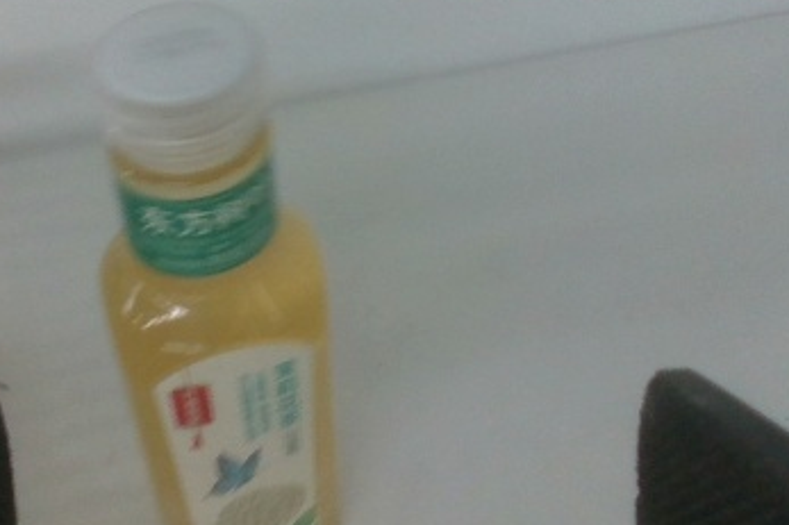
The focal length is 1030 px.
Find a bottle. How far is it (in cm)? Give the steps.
Location: (212, 282)
Edges: (108, 319), (321, 265)
Span in pixels = sqrt((321 - 108)^2 + (319 - 265)^2) = 220 px
Real span ≈ 6.0 cm
Distance = focal length * real span / span in pixels = 1030 * 6.0 / 220 = 28.1 cm
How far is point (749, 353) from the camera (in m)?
0.419
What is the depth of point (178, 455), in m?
0.298
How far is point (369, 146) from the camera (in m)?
0.524
